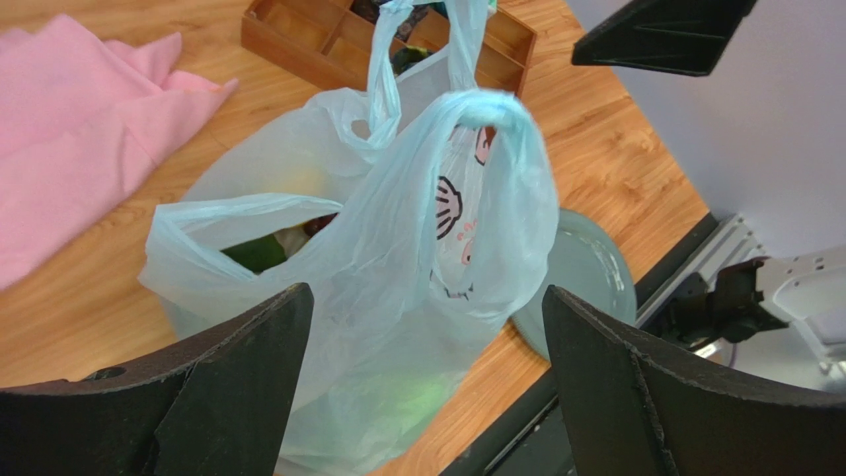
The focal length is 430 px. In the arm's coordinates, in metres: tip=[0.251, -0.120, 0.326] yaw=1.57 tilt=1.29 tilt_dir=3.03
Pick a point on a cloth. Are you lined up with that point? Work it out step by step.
Cloth: pixel (101, 113)
Spot straight below the gripper: (314, 375)
Gap right in the picture: about -0.222 m
Gap up in the picture: about 0.218 m
Picture right, in the arm's axes = (cos(yaw), sin(yaw)) = (cos(1.57), sin(1.57)) = (0.001, 1.000)
Picture up, in the arm's axes = (-sin(yaw), cos(yaw)) = (-1.000, 0.001)
Move = gap right * picture right + gap up * picture up = -0.222 * (0.001, 1.000) + 0.218 * (-1.000, 0.001) = (-0.218, -0.222) m
New position = tip + move = (0.251, -0.120) + (-0.218, -0.222) = (0.033, -0.342) m
Length of the move = sqrt((-0.218)^2 + (-0.222)^2) = 0.311 m
Lined up (within 0.02 m)? 0.311 >= 0.02, so no
